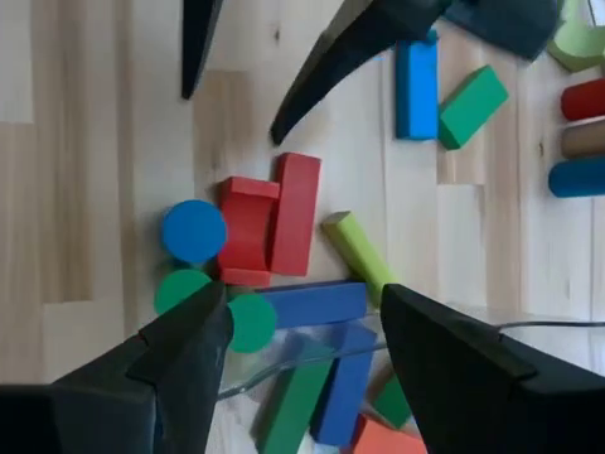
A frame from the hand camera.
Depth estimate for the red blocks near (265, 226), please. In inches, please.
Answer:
9.6 inches
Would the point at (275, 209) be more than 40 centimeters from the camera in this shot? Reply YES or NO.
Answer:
NO
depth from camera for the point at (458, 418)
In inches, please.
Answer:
2.9 inches
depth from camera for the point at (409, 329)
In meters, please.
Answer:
0.093 meters
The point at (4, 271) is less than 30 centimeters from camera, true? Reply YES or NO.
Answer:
YES
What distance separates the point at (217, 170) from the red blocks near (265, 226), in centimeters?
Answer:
4.6 centimeters
